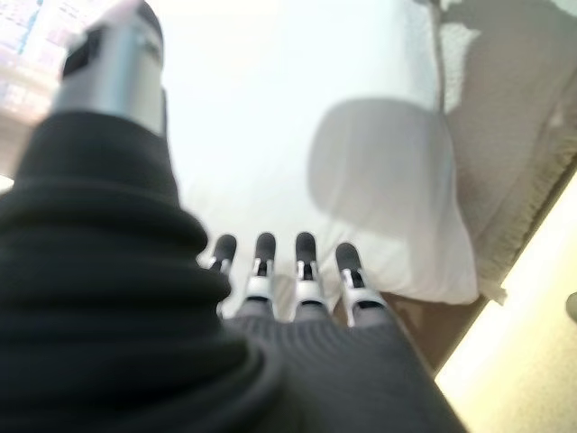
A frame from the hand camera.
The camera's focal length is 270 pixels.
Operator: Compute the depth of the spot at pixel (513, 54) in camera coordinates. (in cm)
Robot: 30.7 centimetres
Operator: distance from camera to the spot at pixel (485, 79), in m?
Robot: 0.319 metres
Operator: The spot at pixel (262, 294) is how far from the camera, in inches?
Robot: 5.0 inches
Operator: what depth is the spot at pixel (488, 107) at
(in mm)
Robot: 320 millimetres
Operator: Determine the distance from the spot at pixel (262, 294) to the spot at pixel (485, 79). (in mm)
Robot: 387 millimetres
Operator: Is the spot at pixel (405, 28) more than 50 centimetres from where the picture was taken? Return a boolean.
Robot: False
